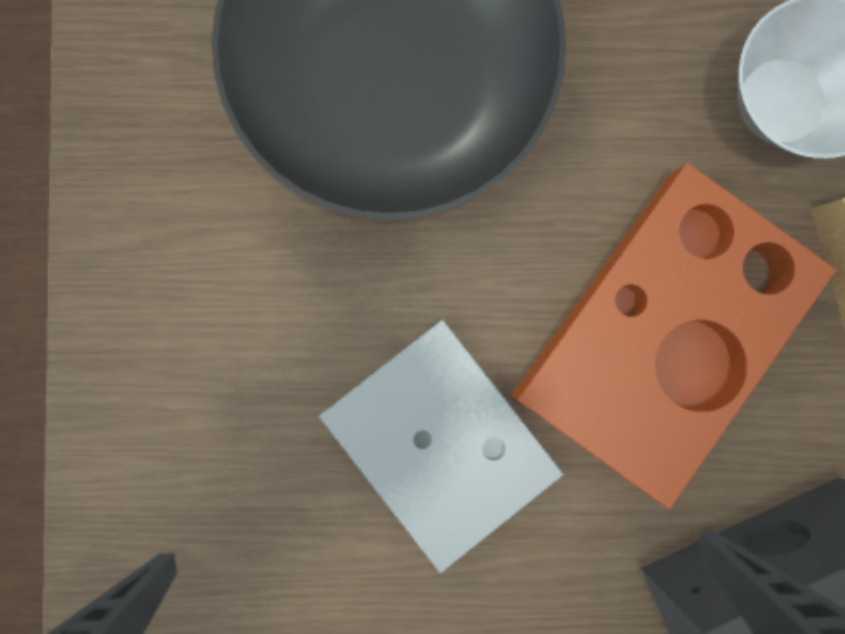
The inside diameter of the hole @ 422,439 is 1.0 centimeters.
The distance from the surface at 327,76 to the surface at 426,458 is 20.8 centimeters.
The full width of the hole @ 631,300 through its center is 1.7 centimeters.
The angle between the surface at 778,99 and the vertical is 90 degrees.
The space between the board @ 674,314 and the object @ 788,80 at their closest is 2.9 centimeters.
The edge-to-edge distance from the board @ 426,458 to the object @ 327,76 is 5.5 centimeters.
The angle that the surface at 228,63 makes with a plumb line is 38 degrees.
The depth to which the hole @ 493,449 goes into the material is 0.5 centimeters.
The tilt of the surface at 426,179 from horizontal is 33 degrees.
